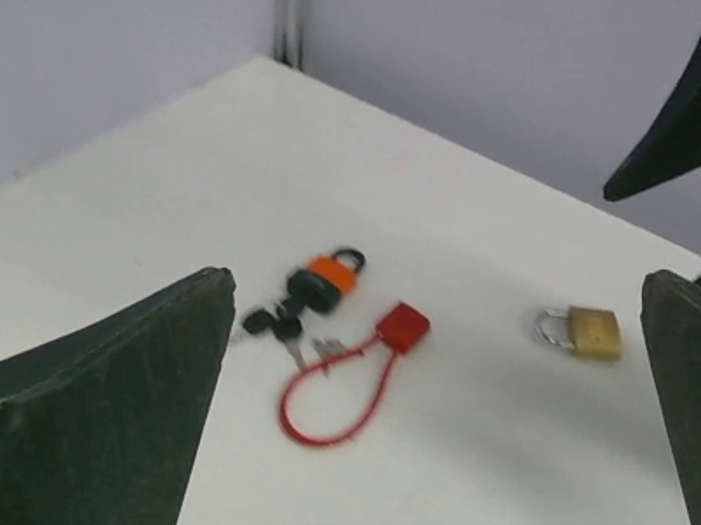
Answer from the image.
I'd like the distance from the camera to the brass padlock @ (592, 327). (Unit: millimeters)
Approx. 563 mm

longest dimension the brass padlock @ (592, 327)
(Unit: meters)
Approx. 0.07 m

